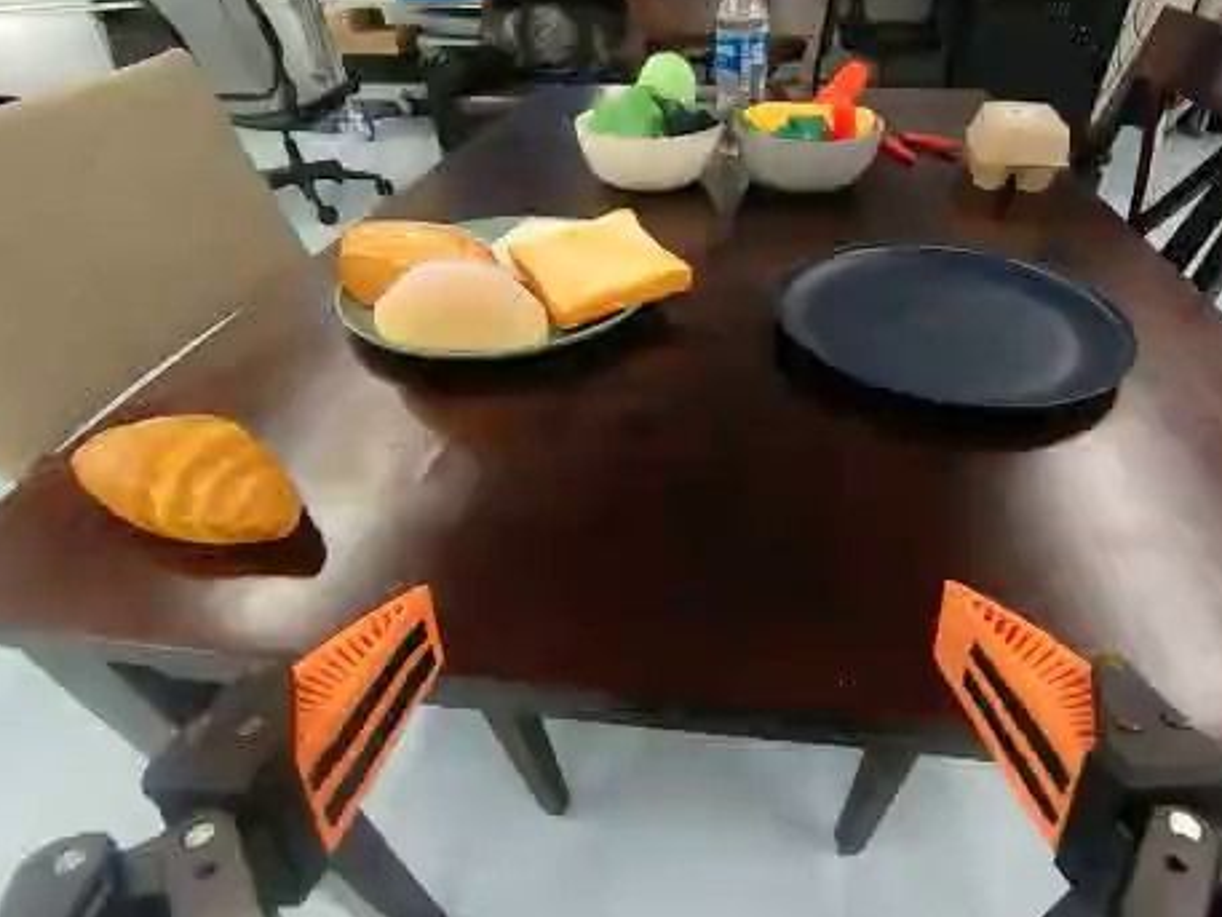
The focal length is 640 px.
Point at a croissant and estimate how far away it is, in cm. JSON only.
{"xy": [188, 482], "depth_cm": 31.1}
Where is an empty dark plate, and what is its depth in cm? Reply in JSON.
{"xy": [958, 327], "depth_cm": 48.5}
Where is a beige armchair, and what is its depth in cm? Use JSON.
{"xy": [38, 236], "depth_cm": 57.5}
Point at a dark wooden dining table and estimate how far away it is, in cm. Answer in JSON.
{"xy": [613, 533], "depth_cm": 33.3}
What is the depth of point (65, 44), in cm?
377.6
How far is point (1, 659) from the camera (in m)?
1.129
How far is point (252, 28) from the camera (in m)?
2.145
